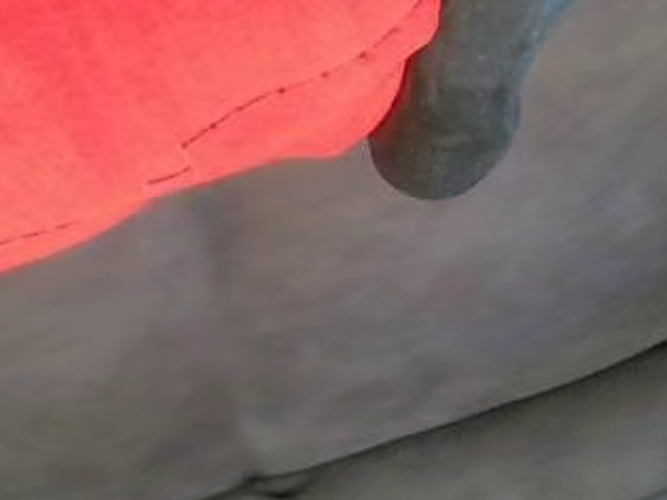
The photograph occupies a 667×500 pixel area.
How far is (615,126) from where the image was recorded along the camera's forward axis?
0.548m

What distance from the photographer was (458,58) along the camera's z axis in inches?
2.83

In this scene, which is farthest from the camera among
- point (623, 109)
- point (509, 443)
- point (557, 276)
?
point (509, 443)

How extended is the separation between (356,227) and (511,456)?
40.5 cm

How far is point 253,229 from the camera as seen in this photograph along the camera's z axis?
0.530 meters

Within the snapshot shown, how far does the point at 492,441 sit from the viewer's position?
850 millimetres

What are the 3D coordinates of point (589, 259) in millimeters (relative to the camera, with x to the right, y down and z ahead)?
(195, 7, 653)

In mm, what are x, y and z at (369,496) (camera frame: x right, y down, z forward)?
(34, 239, 840)

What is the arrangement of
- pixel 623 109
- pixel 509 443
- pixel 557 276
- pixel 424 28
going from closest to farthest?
pixel 424 28
pixel 623 109
pixel 557 276
pixel 509 443

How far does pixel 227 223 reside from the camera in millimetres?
524

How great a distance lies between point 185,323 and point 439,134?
0.505 metres

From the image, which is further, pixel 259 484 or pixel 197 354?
pixel 259 484

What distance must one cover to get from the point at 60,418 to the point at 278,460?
0.284 metres

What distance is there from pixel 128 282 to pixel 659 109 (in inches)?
14.23

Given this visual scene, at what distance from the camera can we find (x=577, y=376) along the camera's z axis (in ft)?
2.836

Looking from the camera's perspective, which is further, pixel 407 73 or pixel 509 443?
pixel 509 443

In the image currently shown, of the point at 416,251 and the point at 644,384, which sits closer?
the point at 416,251

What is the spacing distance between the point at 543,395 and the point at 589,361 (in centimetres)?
5.9

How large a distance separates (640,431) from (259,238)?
51.7cm

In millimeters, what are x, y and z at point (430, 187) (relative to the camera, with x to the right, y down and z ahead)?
(11, -7, 99)

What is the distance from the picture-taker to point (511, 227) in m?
0.583

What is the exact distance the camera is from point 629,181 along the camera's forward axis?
23.28 inches

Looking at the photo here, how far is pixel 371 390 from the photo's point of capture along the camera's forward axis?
2.378 ft
